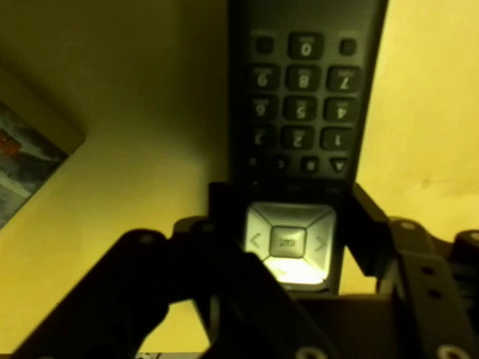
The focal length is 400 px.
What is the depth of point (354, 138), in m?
0.130
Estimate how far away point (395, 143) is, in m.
0.201
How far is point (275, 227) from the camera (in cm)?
14.2
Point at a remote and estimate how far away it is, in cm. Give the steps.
Pixel: (304, 102)
Edges: (229, 131), (363, 131)
Span in pixels = 363 − 229 = 134 px
Physical span ≈ 4.3 cm
Distance from the camera = focal length × physical span / span in pixels = 400 × 4.3 / 134 = 12.8 cm
